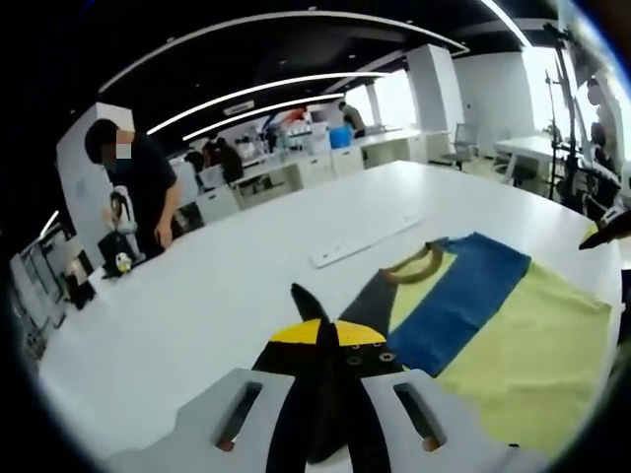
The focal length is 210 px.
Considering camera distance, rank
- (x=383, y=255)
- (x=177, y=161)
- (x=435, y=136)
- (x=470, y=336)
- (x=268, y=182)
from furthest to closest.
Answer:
(x=268, y=182) → (x=435, y=136) → (x=177, y=161) → (x=383, y=255) → (x=470, y=336)

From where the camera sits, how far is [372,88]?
4.644 m

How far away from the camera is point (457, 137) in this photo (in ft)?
8.338

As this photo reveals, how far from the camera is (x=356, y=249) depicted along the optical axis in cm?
44.3

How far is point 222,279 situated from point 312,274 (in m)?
0.232

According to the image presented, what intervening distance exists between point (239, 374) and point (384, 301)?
0.269m

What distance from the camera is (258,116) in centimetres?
511.2

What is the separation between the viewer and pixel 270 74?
333.4 centimetres

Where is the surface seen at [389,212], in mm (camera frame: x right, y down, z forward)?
(182, -60, 564)

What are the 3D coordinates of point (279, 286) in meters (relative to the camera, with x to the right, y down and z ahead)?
(-0.089, 0.103, 0.397)

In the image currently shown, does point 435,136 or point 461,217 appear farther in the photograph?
point 435,136

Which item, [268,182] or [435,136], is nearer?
[435,136]

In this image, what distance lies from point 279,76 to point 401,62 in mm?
2879

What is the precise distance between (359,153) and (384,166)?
143.1 centimetres

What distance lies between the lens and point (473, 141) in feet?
7.581

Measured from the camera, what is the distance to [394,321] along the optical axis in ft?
0.853

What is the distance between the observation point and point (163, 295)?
1.439ft
